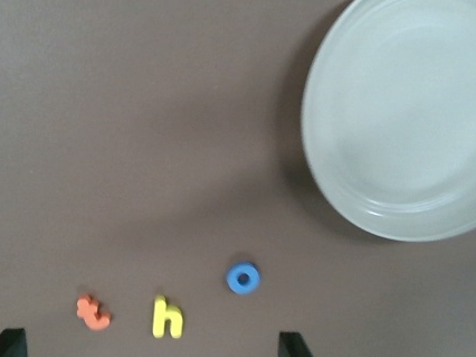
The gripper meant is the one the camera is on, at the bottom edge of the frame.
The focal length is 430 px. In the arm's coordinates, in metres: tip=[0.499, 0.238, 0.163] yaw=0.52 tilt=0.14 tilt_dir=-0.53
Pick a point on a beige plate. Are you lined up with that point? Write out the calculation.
Beige plate: pixel (428, 97)
Where the gripper would land: (151, 210)
Error right in the picture: about 0.207 m
Error up in the picture: about 0.080 m
Picture right, in the arm's axes = (cos(yaw), sin(yaw)) = (cos(0.52), sin(0.52)) = (0.868, 0.497)
Picture up, in the arm's axes = (-sin(yaw), cos(yaw)) = (-0.497, 0.868)
Move = error right * picture right + error up * picture up = 0.207 * (0.868, 0.497) + 0.080 * (-0.497, 0.868) = (0.140, 0.172) m
New position = tip + move = (0.499, 0.238) + (0.140, 0.172) = (0.639, 0.410) m
Distance to move = sqrt(0.140^2 + 0.172^2) = 0.222 m
Lined up (within 0.02 m)? 0.222 >= 0.02, so no
